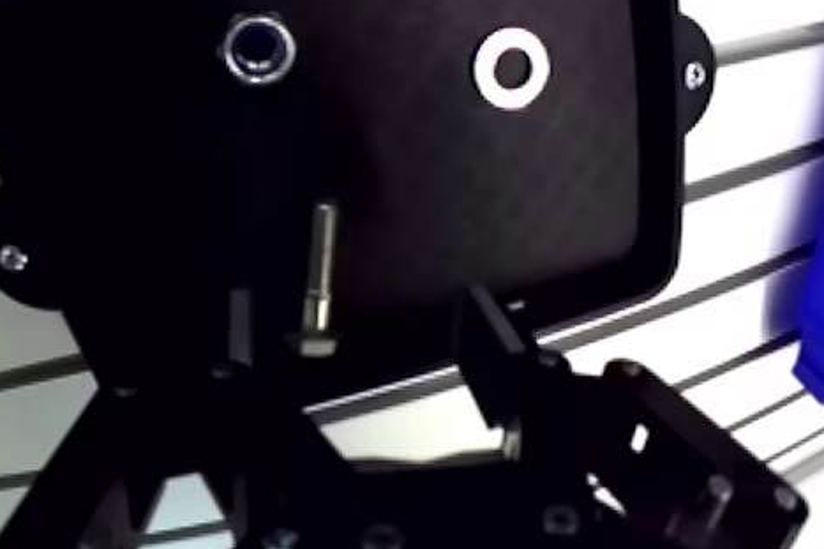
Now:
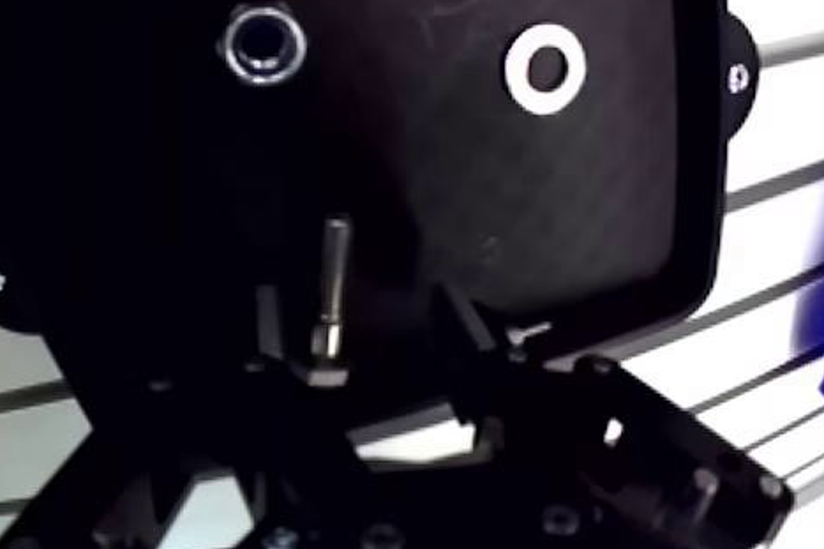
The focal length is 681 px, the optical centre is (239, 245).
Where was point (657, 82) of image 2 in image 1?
[617, 79]
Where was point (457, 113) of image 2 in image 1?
[432, 109]
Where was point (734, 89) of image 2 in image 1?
[691, 85]
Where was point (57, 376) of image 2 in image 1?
[76, 351]
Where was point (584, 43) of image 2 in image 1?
[547, 44]
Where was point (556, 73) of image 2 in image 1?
[521, 72]
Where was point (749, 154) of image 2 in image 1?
[708, 148]
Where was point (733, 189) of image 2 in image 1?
[693, 180]
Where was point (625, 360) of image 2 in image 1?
[602, 341]
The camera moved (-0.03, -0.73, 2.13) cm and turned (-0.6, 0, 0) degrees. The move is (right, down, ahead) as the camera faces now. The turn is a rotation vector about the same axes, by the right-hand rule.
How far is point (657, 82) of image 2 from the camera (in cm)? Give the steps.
In image 1: (617, 79)
Lens distortion: too large to triangulate
Estimated depth ≈ 16.0 cm
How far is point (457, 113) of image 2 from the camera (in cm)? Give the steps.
In image 1: (432, 109)
Lens distortion: too large to triangulate
Estimated depth ≈ 16.4 cm
